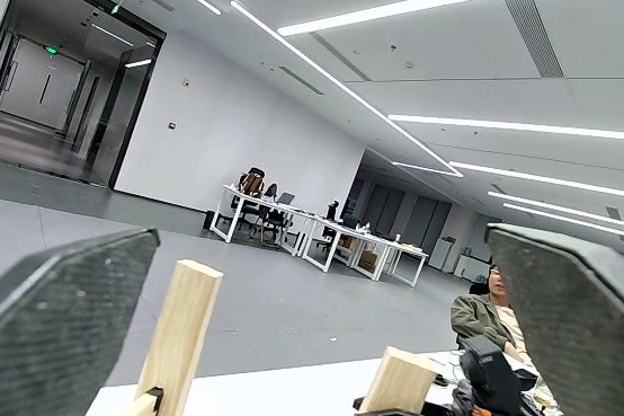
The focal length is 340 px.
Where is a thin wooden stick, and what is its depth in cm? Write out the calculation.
Location: (171, 362)
Edge pixels: (143, 370), (190, 384)
Span in the image = √((190 - 143)² + (384 - 370)²) = 49 px
Real span ≈ 3.4 cm
Distance = focal length × real span / span in the image = 340 × 3.4 / 49 = 23.6 cm
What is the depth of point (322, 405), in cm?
59.0
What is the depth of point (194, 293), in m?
0.231
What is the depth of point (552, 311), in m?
0.069
